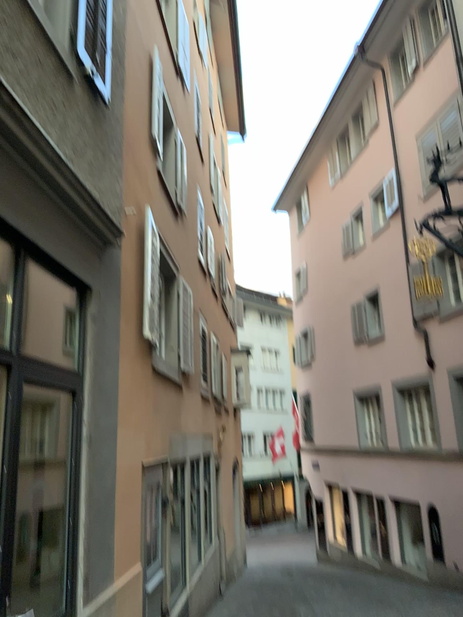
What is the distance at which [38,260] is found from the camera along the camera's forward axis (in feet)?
10.1

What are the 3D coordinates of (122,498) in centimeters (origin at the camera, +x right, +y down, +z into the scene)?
(-91, 161, 432)

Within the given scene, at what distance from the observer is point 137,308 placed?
494 centimetres

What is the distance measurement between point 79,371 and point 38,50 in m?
2.08

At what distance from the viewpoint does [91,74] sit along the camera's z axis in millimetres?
4098

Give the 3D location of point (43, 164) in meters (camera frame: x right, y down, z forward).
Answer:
(-1.10, -0.83, 3.01)

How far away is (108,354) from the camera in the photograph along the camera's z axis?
4.15 m

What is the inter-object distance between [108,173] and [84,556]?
2997 millimetres

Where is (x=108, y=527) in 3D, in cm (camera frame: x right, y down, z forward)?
(-96, 171, 399)

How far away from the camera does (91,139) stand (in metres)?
4.09

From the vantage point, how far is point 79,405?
3646mm

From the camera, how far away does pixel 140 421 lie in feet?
16.0

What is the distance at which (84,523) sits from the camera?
356 cm

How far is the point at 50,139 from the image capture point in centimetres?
319
